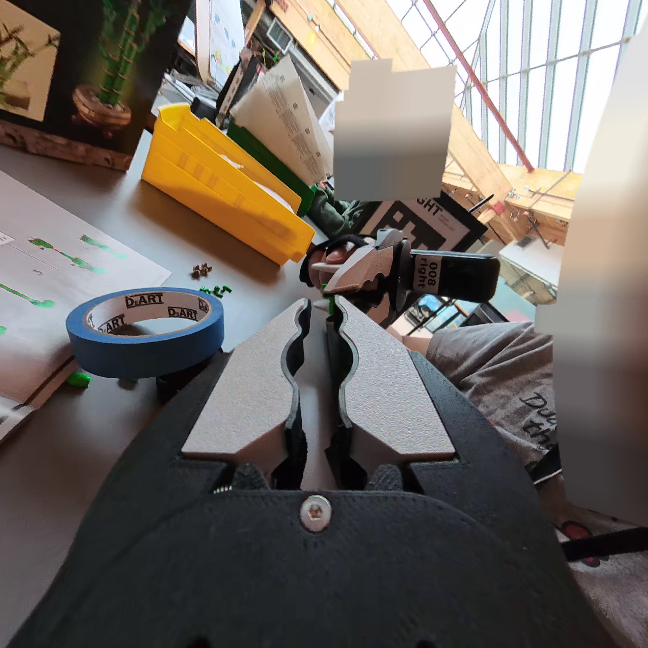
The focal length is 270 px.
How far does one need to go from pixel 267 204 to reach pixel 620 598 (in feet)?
1.934

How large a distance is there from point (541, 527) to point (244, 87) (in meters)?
1.266

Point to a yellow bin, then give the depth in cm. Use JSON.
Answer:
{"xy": [224, 203], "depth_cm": 45.6}

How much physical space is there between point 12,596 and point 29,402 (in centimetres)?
8.8

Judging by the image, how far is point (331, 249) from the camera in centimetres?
24.4

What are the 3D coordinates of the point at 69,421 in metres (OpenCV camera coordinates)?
(-0.151, 0.058, 0.161)

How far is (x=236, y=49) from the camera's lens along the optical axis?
112.8 centimetres

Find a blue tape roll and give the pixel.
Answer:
[145, 329]

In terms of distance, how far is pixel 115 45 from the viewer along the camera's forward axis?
28.7 centimetres

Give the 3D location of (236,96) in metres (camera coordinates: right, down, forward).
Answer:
(-0.299, -0.779, 0.932)

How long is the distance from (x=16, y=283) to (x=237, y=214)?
32.8 centimetres

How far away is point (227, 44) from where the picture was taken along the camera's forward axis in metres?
1.065

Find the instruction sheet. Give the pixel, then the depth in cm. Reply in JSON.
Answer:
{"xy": [52, 273], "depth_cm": 21.7}

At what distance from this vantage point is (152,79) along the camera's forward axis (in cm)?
33.9

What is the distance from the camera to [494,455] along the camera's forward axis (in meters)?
0.063

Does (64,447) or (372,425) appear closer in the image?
(372,425)

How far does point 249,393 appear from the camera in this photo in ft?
0.261

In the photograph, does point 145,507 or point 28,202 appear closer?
point 145,507

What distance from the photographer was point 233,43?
110.2 cm
